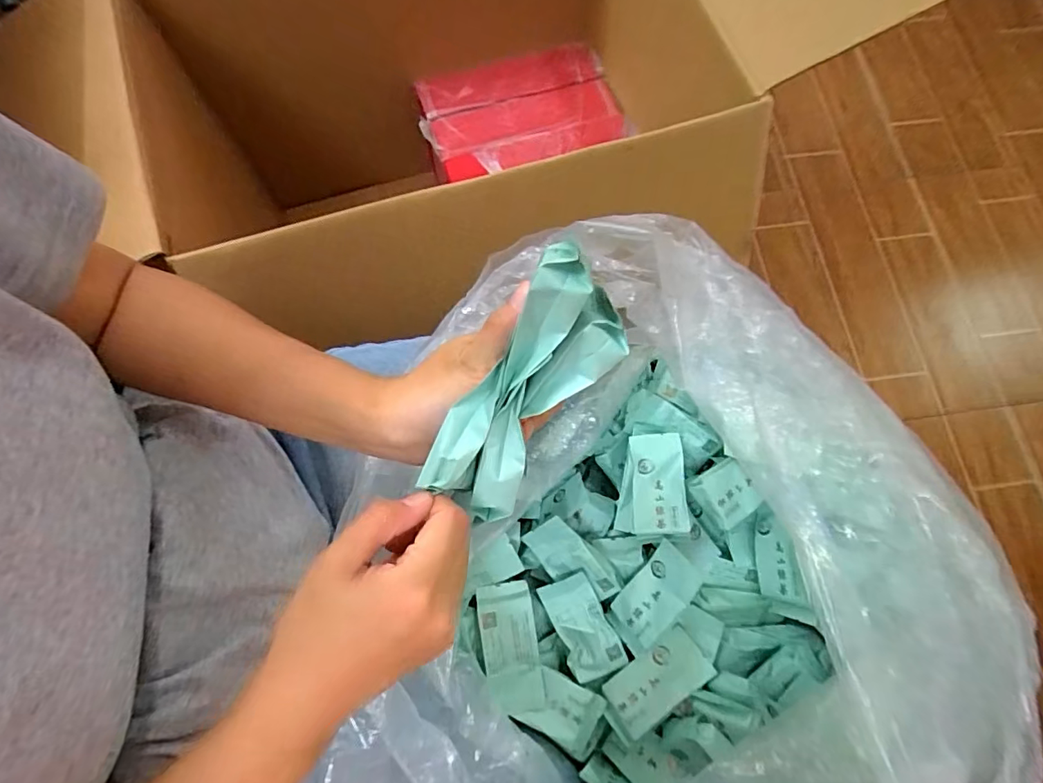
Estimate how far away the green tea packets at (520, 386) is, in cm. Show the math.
Edges: (579, 248), (436, 492)
Real size ≈ 13.9 cm
Size in pixels = √((579 − 436)² + (492 − 248)²) = 283 px
Focal length ≈ 500 px
Distance from the camera = focal length × real size ÷ size in pixels = 500 × 13.9 ÷ 283 = 24.6 cm
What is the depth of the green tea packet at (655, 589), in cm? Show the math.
Edges: (687, 558), (621, 638)
Real size ≈ 10.6 cm
Size in pixels = √((687 − 621)² + (638 − 558)²) = 104 px
Distance from the camera = focal length × real size ÷ size in pixels = 500 × 10.6 ÷ 104 = 51.0 cm
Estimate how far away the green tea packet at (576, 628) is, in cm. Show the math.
Edges: (563, 579), (604, 677)
Real size ≈ 11.1 cm
Size in pixels = √((604 − 563)² + (677 − 579)²) = 106 px
Distance from the camera = focal length × real size ÷ size in pixels = 500 × 11.1 ÷ 106 = 52.4 cm
